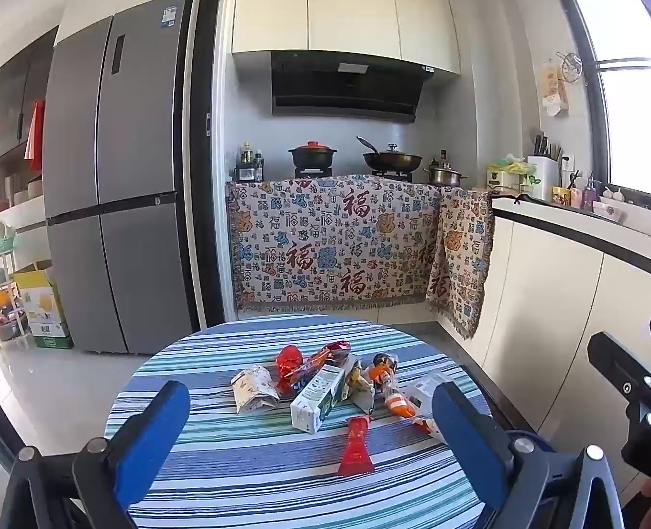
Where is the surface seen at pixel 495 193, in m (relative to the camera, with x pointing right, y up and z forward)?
(0.637, 0.278, 0.950)

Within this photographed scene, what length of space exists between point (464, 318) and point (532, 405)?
0.496 m

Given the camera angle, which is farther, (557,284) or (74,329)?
(74,329)

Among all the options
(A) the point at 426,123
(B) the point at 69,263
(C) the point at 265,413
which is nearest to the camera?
(C) the point at 265,413

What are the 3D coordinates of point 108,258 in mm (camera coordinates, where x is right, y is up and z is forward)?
(-924, 51, 1009)

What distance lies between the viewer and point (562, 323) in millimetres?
654

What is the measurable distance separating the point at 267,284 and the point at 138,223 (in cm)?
60.9

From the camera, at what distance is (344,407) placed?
0.423 m

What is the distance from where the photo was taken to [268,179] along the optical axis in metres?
1.615

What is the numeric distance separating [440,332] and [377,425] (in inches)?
46.07

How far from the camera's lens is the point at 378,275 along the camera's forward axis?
1298mm

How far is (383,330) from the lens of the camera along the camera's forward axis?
66.1cm

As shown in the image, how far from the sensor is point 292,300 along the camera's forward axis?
126.2 cm

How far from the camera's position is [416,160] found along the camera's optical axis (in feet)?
4.580

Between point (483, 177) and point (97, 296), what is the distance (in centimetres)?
196.6

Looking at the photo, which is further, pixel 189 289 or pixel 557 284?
pixel 189 289

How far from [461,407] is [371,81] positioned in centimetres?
174.7

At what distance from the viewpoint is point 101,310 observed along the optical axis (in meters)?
1.054

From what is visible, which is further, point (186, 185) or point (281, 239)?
point (281, 239)

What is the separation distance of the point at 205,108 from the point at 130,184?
42.4 centimetres

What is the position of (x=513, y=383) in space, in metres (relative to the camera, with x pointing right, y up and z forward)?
(0.691, -0.409, 0.842)

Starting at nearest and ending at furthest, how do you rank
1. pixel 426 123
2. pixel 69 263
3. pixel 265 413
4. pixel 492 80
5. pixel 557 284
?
pixel 265 413 < pixel 557 284 < pixel 69 263 < pixel 492 80 < pixel 426 123

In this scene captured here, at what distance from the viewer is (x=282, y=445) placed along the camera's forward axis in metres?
0.343
